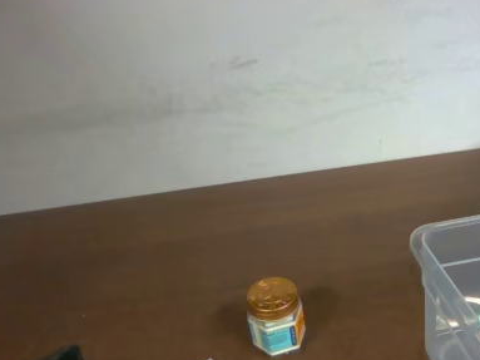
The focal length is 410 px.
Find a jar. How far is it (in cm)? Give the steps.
Position in the image: (277, 326)
Edges: (267, 279), (282, 353)
Apparent size = sqrt((282 - 267)^2 + (353 - 279)^2) = 76 px
Physical size ≈ 5.9 cm
Distance from the camera = focal length * physical size / apparent size = 410 * 5.9 / 76 = 31.8 cm
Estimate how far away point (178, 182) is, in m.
0.65
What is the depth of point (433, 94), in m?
0.59
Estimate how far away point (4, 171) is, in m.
0.63
